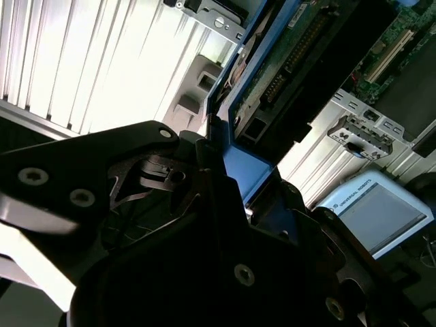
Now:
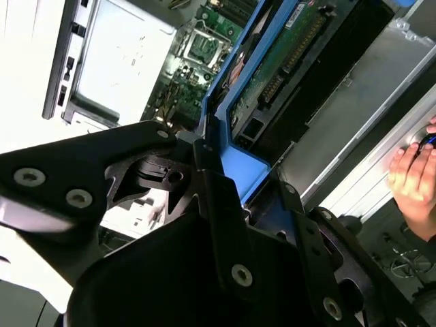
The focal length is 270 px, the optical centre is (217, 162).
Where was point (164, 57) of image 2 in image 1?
out of view
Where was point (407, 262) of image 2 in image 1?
out of view
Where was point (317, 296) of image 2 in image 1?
on the gripper
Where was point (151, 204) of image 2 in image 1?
hidden
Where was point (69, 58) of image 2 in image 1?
out of view
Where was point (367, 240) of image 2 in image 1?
hidden
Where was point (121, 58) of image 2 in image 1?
out of view
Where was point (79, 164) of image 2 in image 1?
on the gripper
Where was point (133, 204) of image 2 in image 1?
hidden
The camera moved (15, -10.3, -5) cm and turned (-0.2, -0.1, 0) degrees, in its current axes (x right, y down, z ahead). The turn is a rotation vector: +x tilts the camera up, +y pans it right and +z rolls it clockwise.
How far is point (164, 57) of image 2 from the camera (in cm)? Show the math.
Match in image 1: out of view, so can't triangulate
Depth by eye ≈ 28.4 cm
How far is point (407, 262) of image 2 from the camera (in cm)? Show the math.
Match in image 1: out of view, so can't triangulate
Depth by eye ≈ 167.6 cm
